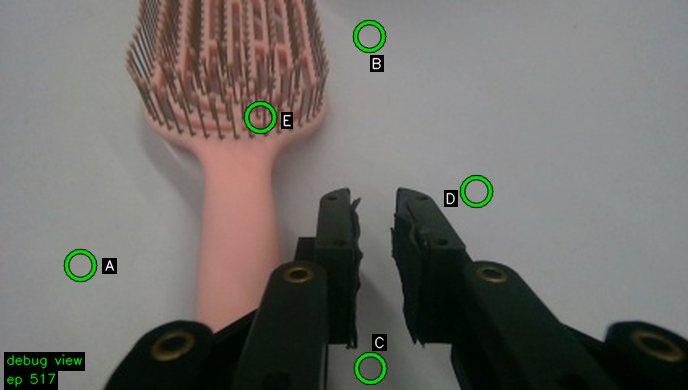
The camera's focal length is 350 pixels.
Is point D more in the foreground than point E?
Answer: no
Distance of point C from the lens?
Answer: 112 millimetres
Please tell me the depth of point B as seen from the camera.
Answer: 196 millimetres
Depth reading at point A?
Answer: 113 millimetres
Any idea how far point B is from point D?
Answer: 106 millimetres
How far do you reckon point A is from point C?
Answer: 99 millimetres
